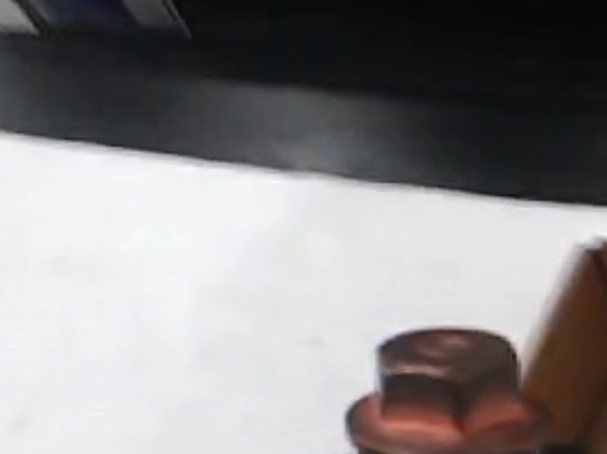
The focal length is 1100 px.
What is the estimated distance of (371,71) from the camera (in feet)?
1.76

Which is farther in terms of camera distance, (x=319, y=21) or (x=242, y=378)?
(x=319, y=21)

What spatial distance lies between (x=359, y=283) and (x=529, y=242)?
2.56 inches

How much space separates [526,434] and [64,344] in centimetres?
36.2

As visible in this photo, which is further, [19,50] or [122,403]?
[19,50]

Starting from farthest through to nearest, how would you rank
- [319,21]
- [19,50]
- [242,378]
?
1. [19,50]
2. [319,21]
3. [242,378]

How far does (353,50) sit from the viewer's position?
554 millimetres

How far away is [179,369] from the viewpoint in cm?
41.4

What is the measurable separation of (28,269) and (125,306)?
63 millimetres

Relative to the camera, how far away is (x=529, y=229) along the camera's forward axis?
1.343 feet

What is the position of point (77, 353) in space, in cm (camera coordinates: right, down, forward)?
(-8.6, 4.9, 44.2)

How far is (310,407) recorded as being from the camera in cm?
37.9

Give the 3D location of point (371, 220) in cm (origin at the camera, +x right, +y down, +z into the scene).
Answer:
(2.7, -0.3, 44.0)

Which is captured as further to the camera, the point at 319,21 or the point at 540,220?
the point at 319,21

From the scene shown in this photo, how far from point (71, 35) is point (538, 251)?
41.6 cm

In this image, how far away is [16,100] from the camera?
2.127ft

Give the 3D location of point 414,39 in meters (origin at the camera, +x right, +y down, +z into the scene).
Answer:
(0.054, -0.091, 0.539)

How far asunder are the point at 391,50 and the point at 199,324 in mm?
185

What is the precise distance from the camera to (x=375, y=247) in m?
0.43

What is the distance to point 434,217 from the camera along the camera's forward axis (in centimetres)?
43.1

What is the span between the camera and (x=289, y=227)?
1.481ft

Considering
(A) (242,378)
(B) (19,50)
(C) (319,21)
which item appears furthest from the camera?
(B) (19,50)

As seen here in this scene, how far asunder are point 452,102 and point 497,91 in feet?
0.07
